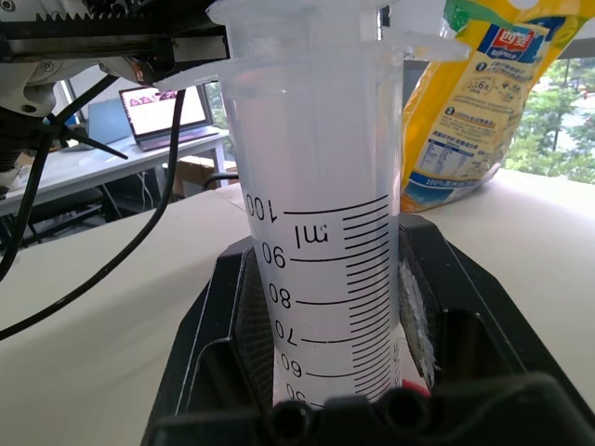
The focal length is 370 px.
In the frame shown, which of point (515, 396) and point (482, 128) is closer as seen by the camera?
point (515, 396)

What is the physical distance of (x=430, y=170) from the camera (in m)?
0.447

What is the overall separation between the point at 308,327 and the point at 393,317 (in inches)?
0.82

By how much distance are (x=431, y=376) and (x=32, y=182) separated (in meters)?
0.242

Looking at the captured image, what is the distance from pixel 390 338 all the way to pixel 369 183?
0.040 m

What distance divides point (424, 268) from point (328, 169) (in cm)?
2.5

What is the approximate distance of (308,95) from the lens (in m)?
0.064

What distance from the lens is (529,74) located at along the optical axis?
37.7 cm

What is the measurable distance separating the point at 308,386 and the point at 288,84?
2.65 inches

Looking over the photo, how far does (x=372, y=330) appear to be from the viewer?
0.081 metres

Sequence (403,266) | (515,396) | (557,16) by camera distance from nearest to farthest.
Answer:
(515,396)
(403,266)
(557,16)

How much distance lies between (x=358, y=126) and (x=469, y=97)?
38.8 cm

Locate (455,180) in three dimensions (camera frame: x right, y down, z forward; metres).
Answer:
(0.200, -0.053, 0.453)

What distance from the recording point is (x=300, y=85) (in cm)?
6.3

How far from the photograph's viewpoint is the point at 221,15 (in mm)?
67

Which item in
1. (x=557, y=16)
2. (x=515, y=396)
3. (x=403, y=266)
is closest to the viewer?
(x=515, y=396)

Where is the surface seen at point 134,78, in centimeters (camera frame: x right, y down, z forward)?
(-8.0, -7.3, 18.1)

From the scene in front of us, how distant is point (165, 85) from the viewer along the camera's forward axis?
0.068 metres

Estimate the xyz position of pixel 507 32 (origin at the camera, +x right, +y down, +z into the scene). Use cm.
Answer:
(20.1, -18.1, 34.2)

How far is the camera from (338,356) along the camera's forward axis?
0.082m

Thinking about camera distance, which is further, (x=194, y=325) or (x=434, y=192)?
(x=434, y=192)

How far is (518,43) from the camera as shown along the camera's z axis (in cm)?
34.6

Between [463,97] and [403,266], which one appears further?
[463,97]
